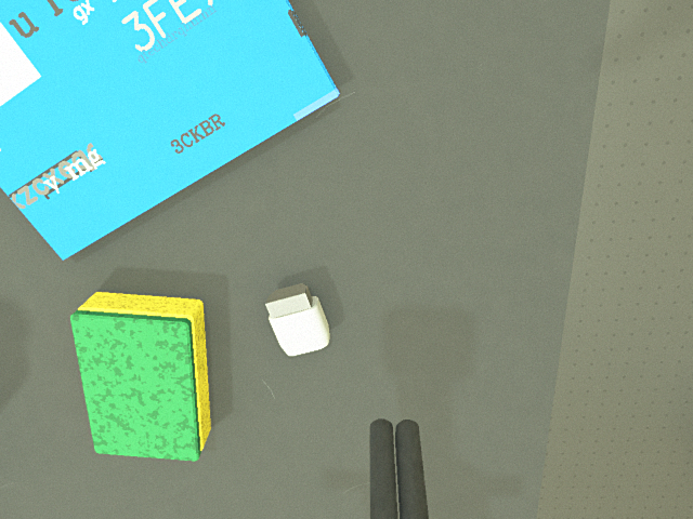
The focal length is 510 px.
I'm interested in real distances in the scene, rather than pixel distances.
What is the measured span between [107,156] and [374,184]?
121 millimetres

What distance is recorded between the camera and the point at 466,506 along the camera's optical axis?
32.1cm

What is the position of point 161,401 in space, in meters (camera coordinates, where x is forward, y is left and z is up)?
(0.264, 0.096, -0.074)

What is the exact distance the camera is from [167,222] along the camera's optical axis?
25.2cm

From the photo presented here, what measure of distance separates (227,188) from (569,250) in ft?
0.552

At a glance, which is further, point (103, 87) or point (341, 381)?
point (341, 381)

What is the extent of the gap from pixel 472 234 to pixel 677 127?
0.099 meters

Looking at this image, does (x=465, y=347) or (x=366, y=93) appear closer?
(x=366, y=93)

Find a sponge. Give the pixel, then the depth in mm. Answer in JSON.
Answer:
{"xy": [144, 374], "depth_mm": 258}

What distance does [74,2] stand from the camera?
8.02 inches

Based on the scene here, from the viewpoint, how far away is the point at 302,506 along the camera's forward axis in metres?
0.328

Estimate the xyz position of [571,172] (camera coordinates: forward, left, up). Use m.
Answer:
(0.233, -0.103, 0.040)

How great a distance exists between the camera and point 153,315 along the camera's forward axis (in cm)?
25.1

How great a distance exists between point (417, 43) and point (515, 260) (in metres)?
0.113

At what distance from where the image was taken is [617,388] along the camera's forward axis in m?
0.280

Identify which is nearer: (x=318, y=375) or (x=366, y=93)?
(x=366, y=93)

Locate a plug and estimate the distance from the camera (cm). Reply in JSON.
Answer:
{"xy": [298, 319], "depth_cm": 25.2}

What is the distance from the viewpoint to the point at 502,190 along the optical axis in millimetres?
238

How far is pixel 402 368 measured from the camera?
11.05 inches
